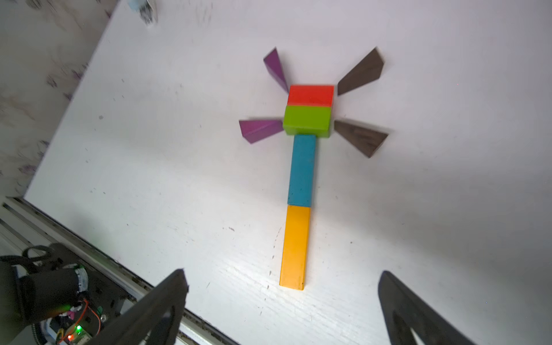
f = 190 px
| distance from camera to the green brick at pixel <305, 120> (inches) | 10.0 |
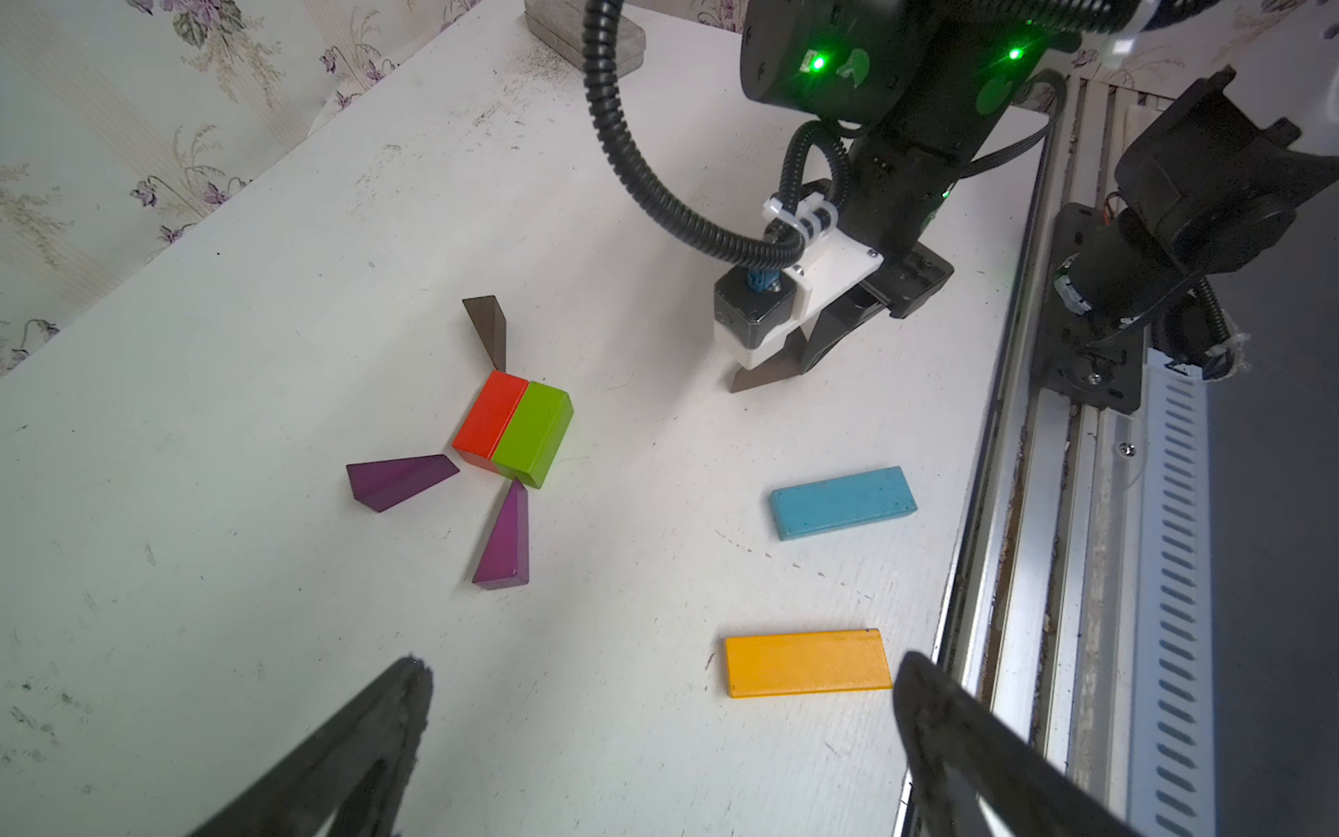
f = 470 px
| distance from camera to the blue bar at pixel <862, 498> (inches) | 12.1 |
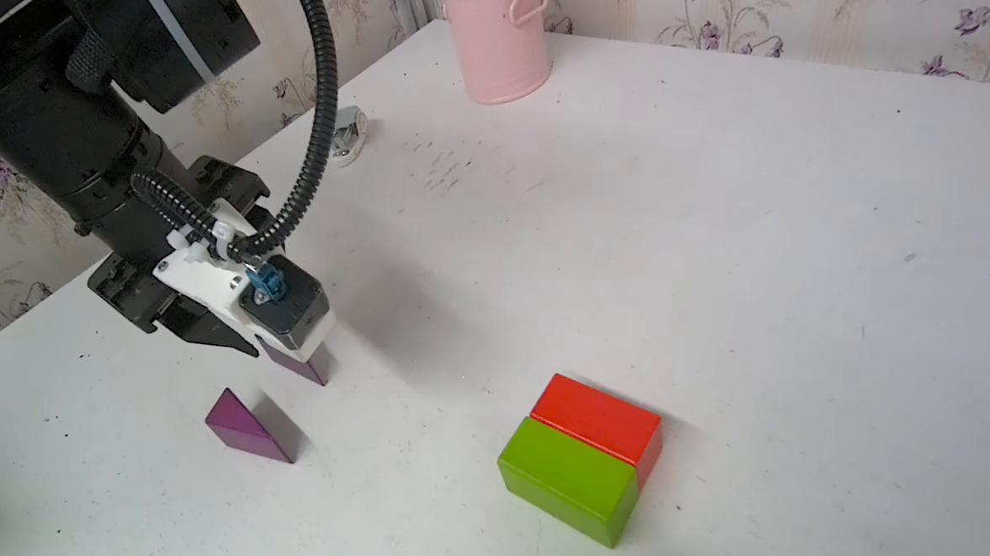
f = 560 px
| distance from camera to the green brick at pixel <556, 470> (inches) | 10.7 |
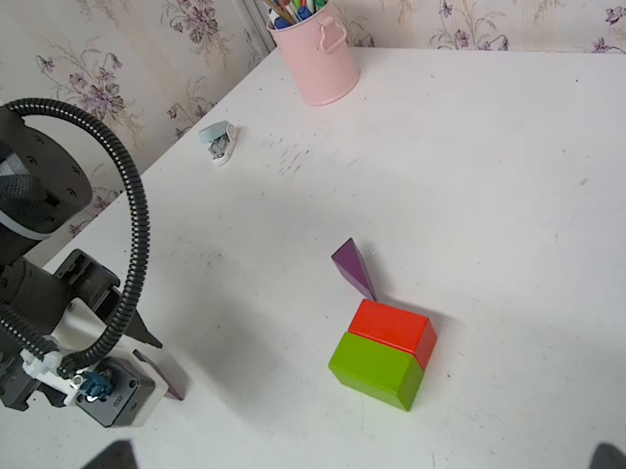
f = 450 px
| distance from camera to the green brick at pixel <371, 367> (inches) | 12.9 |
